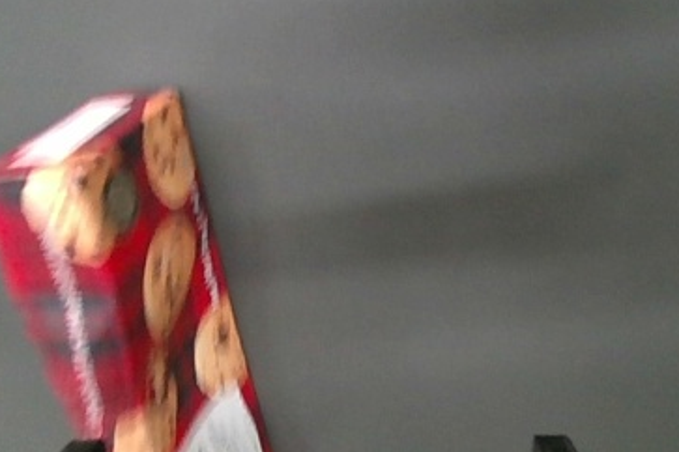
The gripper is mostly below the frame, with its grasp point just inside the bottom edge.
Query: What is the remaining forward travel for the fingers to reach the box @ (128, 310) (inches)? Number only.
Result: 4.2
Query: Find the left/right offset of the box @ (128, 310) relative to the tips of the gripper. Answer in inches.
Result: left by 3.0
